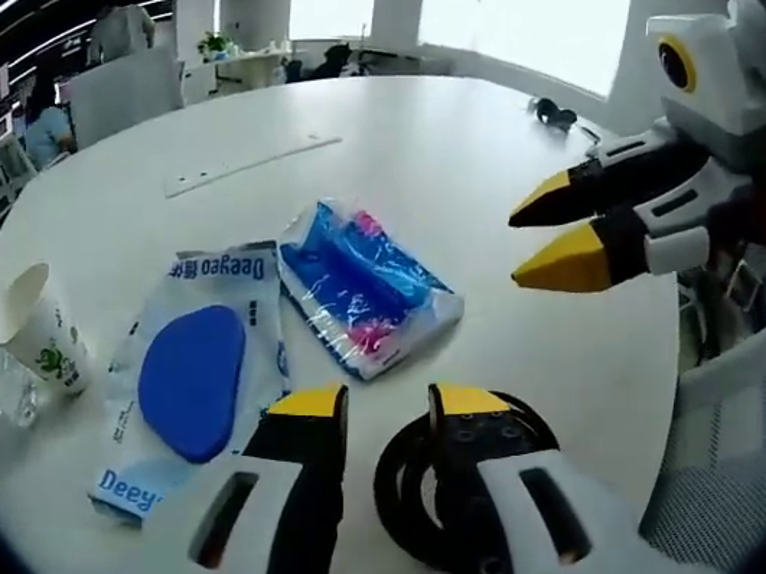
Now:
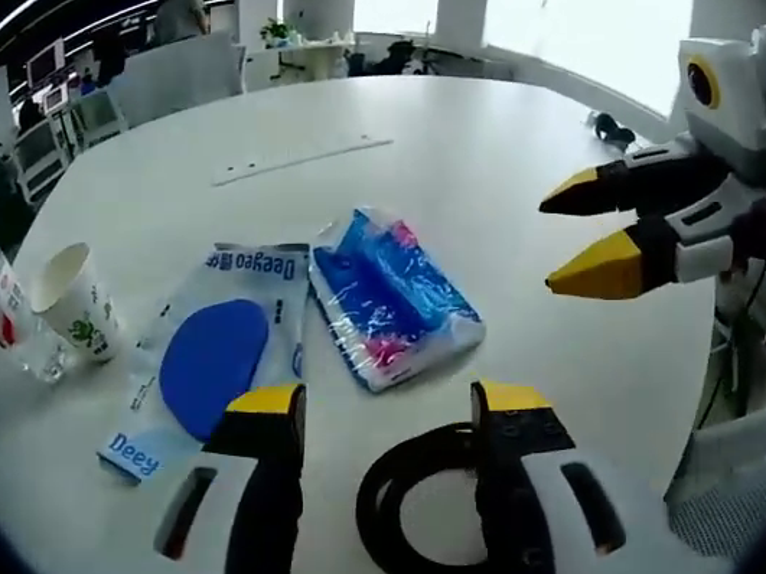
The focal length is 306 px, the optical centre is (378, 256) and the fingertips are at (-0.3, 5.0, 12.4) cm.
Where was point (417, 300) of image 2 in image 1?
[395, 280]
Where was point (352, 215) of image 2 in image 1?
[316, 208]
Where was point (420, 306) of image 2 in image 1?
[400, 285]
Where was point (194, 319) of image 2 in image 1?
[165, 333]
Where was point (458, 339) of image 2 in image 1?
[440, 315]
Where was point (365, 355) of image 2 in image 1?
[350, 344]
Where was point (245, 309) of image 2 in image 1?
[218, 315]
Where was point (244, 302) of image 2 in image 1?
[216, 308]
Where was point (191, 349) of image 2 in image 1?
[167, 365]
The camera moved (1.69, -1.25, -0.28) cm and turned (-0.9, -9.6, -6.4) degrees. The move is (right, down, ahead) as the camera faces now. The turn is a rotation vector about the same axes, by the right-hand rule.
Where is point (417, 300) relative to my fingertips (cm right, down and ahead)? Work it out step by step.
Match in image 1: (395, 280)
Lens distortion: small
With the camera's turn undone = (395, 280) rotated by (0.9, 9.6, 6.4) degrees = (445, 280)
Parallax in x = 445 − 417 = 28 px
Pixels from centre = 445 − 378 = 67 px
Depth = (focal length × move right − pixels from centre × move ahead) ÷ parallax = (306 × 1.69 − 67 × (-0.28)) ÷ 28 = (517.14 − (-18.76)) ÷ 28 = 535.9 ÷ 28 = 19.1 cm
Right of the camera = (x − centre x) × depth ÷ focal length = (417 − 378) × 19.1 ÷ 306 = 2.4 cm
Down from the camera = (y − centre y) × depth ÷ focal length = (300 − 256) × 19.1 ÷ 306 = 2.7 cm
Offset = (right, down, depth) − fingertips = (2.4, 2.7, 19.1) − (-0.3, 5.0, 12.4) = (2.7, -2.3, 6.7) cm
If I closed now, would that point be between the fingertips? no
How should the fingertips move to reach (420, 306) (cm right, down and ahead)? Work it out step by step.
Match in image 1: (400, 285)
Lens distortion: small
With the camera's turn undone = (400, 285) rotated by (0.9, 9.6, 6.4) degrees = (449, 286)
Parallax in x = 449 − 420 = 29 px
Pixels from centre = 449 − 378 = 71 px
Depth = (focal length × move right − pixels from centre × move ahead) ÷ parallax = (306 × 1.69 − 71 × (-0.28)) ÷ 29 = (517.14 − (-19.88)) ÷ 29 = 537.02 ÷ 29 = 18.5 cm
Right of the camera = (x − centre x) × depth ÷ focal length = (420 − 378) × 18.5 ÷ 306 = 2.5 cm
Down from the camera = (y − centre y) × depth ÷ focal length = (306 − 256) × 18.5 ÷ 306 = 3.0 cm
Offset = (right, down, depth) − fingertips = (2.5, 3.0, 18.5) − (-0.3, 5.0, 12.4) = (2.8, -2.0, 6.1) cm
If I closed now, would that point be between the fingertips? no
